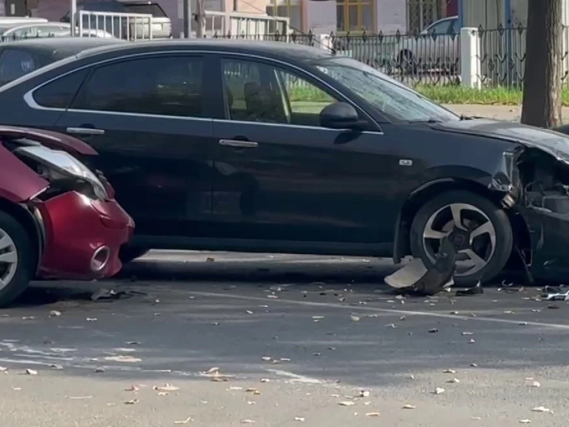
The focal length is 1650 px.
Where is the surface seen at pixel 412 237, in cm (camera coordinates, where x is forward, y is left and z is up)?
(1123, -87, -16)

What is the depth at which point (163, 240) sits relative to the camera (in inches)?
459

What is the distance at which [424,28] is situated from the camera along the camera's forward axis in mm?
39228

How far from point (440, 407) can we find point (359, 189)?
3648mm

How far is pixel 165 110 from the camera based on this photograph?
460 inches

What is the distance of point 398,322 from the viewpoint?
1008 cm

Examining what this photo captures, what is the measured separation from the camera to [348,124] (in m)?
11.3

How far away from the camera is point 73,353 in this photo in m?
9.07

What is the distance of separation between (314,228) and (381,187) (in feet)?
1.80

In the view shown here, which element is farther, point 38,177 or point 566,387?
point 38,177

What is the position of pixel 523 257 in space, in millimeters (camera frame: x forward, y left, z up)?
(11310, -1641, -303)

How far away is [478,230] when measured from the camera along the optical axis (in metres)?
11.1

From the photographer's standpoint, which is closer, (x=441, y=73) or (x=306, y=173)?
(x=306, y=173)

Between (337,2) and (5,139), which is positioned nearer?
(5,139)

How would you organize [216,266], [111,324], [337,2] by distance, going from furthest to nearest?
1. [337,2]
2. [216,266]
3. [111,324]

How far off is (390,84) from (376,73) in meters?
0.19

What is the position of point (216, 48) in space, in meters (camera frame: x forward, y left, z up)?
(11.70, 0.49, 1.17)

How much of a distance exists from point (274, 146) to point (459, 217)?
1.37 metres

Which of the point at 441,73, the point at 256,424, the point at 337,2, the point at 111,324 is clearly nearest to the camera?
the point at 256,424

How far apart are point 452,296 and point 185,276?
2206 mm

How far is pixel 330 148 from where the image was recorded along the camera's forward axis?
37.0 ft

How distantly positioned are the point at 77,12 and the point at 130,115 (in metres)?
18.0

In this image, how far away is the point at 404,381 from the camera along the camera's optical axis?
8.33 m
